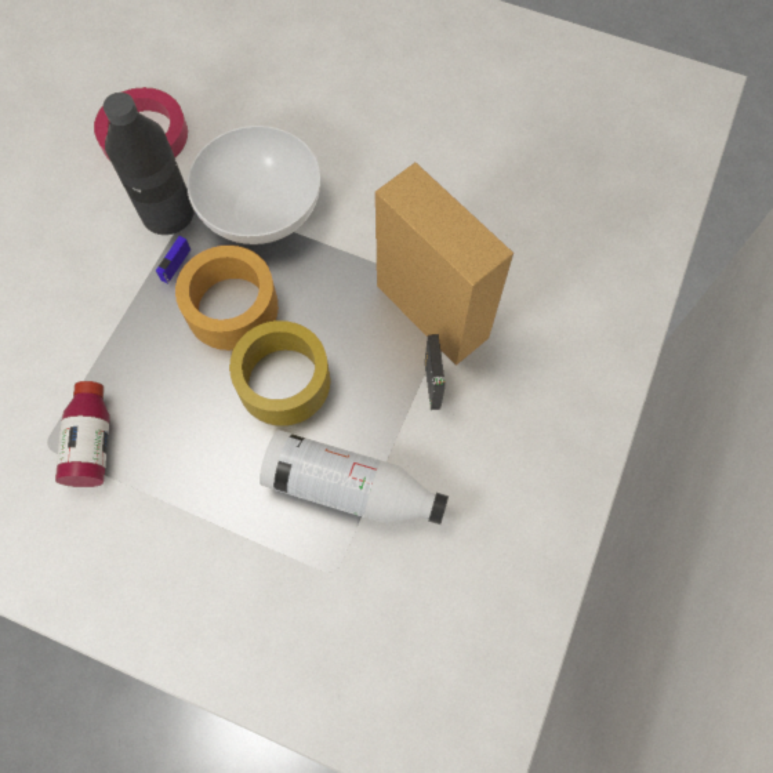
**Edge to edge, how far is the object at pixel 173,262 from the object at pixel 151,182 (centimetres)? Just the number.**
2.2

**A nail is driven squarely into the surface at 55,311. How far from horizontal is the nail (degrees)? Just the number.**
90

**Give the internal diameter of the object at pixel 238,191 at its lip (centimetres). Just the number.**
14.5

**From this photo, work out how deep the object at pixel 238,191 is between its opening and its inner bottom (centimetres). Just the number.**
5.6

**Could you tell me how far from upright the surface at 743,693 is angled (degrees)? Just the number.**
0

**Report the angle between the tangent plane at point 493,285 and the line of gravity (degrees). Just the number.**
0

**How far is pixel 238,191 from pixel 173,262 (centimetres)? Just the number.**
12.5

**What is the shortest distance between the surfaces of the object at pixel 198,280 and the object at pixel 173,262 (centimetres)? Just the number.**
2.9

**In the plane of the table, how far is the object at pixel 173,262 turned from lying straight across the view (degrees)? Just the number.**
64

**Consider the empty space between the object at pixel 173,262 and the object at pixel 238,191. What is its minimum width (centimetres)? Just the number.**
2.9

